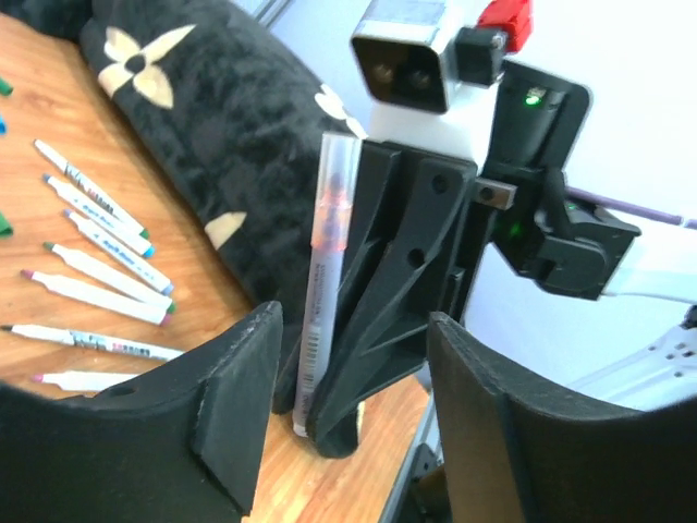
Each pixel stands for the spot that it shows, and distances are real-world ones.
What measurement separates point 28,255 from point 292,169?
0.249 m

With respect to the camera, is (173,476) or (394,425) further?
(394,425)

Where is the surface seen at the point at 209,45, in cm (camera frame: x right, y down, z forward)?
(-17.3, -26.1, 49.9)

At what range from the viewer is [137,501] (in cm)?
6.0

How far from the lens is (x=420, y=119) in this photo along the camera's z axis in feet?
0.652

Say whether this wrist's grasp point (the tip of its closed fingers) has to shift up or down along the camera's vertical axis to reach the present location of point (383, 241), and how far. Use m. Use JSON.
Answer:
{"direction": "up", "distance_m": 0.029}

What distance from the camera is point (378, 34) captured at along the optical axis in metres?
0.168

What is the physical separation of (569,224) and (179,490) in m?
0.258

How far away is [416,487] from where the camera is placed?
479 mm

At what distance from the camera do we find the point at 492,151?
241 mm

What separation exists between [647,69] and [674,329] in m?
0.439

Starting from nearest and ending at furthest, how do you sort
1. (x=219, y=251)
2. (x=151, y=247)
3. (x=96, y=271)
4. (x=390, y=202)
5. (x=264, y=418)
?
(x=264, y=418), (x=390, y=202), (x=96, y=271), (x=151, y=247), (x=219, y=251)

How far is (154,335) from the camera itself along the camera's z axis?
1.173 feet

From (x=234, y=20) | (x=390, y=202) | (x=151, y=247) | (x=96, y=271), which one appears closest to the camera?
(x=390, y=202)

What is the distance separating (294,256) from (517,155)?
0.264m

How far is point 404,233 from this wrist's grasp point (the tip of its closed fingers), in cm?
5.0

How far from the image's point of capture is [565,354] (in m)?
0.707

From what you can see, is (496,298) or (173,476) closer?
(173,476)

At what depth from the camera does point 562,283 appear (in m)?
0.269

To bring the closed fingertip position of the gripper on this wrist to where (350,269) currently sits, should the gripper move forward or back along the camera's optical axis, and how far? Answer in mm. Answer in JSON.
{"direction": "forward", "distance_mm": 35}

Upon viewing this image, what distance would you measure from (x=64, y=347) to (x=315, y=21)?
0.717 m

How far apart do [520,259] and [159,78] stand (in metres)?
0.464

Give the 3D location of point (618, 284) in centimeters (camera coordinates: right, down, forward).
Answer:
(18.2, 1.3, 29.1)

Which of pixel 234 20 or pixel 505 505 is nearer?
pixel 505 505

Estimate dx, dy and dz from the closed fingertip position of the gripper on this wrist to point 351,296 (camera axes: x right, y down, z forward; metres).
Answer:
(-0.001, -0.005, 0.034)

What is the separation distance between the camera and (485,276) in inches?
28.89

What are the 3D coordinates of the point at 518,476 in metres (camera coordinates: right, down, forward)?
(0.025, 0.033, 0.065)
